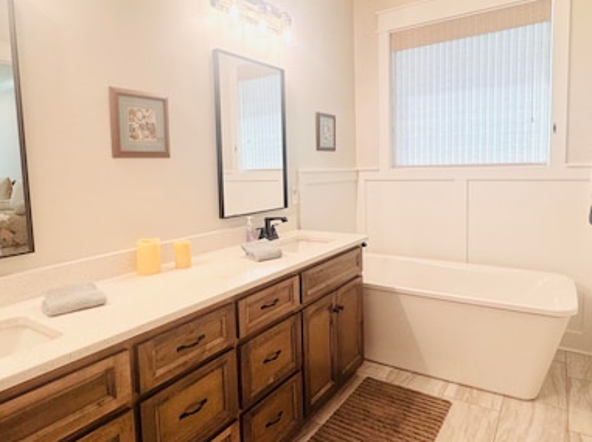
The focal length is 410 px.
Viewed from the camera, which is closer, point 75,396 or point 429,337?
point 75,396

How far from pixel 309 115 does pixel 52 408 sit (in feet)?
7.67

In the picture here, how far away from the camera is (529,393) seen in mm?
2255

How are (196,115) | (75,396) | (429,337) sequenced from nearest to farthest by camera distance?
(75,396) < (196,115) < (429,337)

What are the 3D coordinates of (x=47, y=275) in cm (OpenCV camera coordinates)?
(-88, 19, 143)

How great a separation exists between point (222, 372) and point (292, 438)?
2.34 ft

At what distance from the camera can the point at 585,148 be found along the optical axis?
2677mm

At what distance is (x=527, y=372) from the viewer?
7.31 feet

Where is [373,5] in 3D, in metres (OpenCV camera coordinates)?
(0.63, -1.78, 3.25)

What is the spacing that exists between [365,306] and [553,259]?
136cm

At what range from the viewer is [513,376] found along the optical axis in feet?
7.47

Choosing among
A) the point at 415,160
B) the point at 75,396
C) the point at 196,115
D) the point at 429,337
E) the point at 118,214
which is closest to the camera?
the point at 75,396

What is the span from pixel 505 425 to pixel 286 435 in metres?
1.11

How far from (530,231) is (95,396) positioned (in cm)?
285

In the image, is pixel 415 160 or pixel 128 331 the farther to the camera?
pixel 415 160

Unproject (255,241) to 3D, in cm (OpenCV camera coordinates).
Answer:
(-22, 10, 221)

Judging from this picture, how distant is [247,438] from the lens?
1.58 metres

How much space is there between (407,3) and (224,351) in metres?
2.94

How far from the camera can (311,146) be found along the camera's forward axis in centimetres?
289

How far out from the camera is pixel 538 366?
2.19 m

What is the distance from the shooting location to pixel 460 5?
2903 mm

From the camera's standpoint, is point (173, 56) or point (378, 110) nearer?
point (173, 56)

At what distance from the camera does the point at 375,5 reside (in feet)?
10.6
